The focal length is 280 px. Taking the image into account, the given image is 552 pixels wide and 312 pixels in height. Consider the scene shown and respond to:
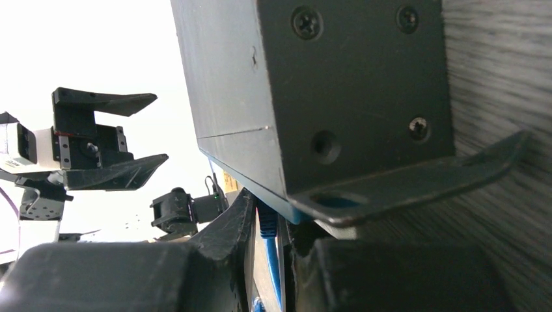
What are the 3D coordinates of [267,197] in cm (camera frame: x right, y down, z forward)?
(-0.1, 1.0, 7.3)

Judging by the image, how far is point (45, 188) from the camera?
1.406ft

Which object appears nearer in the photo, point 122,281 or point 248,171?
point 122,281

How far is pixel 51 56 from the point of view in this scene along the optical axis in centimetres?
64.2

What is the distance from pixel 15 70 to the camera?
63.4 cm

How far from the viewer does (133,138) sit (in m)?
0.79

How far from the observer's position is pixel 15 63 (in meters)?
0.63

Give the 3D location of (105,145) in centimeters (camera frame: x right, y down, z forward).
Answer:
(-24.3, -2.1, 40.6)

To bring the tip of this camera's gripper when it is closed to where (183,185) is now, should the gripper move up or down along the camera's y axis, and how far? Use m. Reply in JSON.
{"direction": "down", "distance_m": 0.066}

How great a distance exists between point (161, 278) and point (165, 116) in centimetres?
82.7

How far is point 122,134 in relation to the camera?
437 mm

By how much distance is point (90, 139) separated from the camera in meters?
0.39

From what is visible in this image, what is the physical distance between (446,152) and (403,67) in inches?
0.89

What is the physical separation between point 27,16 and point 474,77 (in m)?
0.83

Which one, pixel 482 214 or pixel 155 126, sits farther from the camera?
pixel 155 126

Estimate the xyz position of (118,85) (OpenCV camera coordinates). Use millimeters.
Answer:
(-397, -191, 717)

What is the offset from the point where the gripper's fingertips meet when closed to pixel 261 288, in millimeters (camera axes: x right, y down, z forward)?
(-13, 160, 237)

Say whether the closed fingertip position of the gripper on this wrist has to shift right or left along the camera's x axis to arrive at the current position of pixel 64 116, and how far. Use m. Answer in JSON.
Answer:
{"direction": "left", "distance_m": 0.272}

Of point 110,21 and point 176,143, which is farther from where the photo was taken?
point 176,143

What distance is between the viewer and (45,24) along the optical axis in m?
0.61

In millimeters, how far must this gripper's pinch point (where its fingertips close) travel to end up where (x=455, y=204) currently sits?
94

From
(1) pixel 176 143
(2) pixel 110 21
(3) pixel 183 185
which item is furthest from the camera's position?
(3) pixel 183 185

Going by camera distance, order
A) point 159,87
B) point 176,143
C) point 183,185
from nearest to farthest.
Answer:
point 159,87 → point 176,143 → point 183,185

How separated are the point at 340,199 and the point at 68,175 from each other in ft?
1.27

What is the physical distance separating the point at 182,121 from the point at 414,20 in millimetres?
814

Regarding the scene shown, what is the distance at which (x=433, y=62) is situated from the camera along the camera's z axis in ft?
0.20

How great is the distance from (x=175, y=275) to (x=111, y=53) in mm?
797
